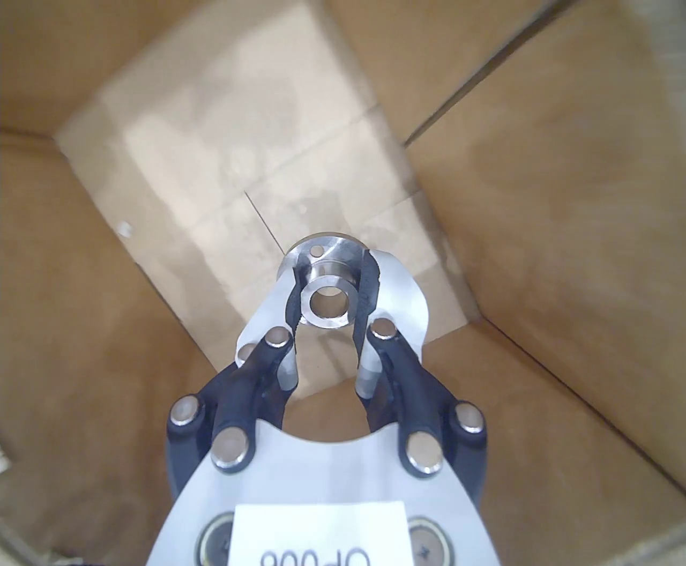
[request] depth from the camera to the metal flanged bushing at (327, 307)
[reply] 13.7 cm
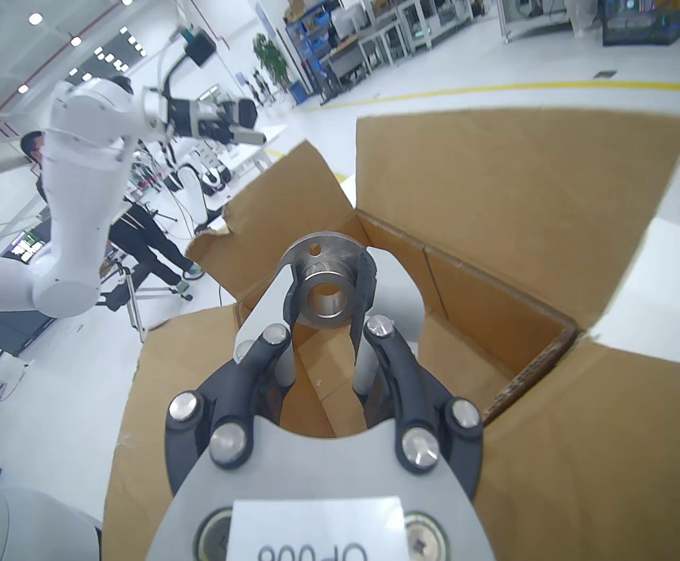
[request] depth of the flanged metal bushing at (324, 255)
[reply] 13.1 cm
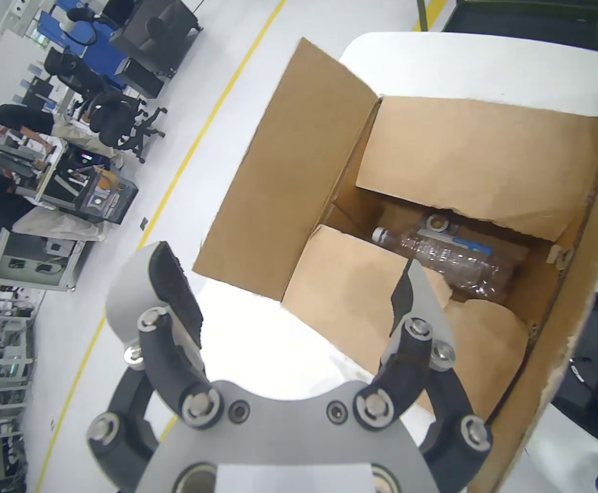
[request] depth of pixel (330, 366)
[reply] 40.9 cm
